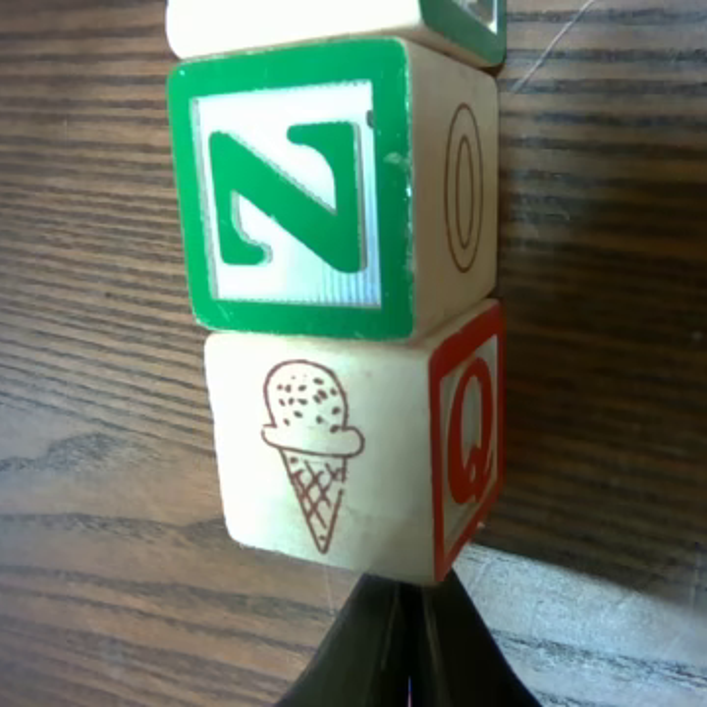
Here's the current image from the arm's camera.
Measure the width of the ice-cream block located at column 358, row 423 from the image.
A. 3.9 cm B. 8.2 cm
A. 3.9 cm
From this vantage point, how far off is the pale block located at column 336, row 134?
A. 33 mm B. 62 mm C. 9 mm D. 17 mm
B. 62 mm
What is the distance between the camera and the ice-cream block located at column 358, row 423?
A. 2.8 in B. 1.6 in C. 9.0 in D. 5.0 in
A. 2.8 in
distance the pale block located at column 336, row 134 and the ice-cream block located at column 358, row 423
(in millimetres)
30 mm.
